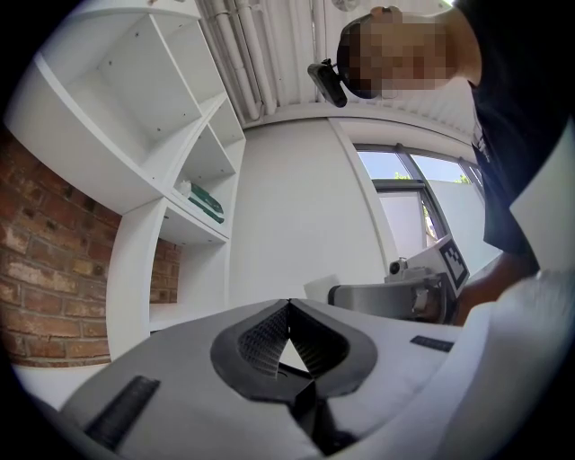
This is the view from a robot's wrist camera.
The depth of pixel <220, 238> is 17.6 in.
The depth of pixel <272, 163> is 44.6 in.
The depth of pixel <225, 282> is 16.9 in.
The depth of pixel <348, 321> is 2.6 in.
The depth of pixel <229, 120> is 24.4 in.
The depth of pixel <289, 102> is 53.2 in.
